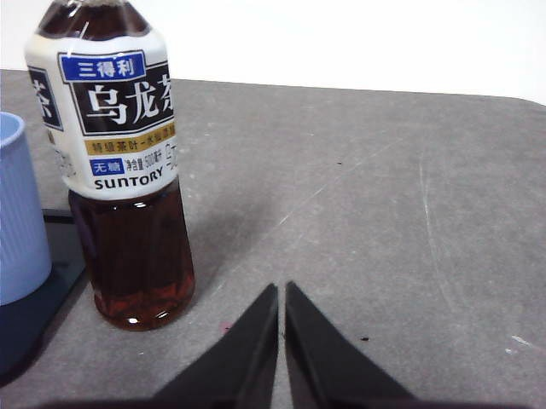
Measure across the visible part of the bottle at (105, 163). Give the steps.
Physical size ≈ 5.6 cm
Opposite edges: (61, 173), (176, 148)
Size in the image = √((176 - 61)² + (173 - 148)²) = 118 px
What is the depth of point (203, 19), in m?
0.635
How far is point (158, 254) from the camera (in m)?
0.220
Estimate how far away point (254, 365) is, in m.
0.078
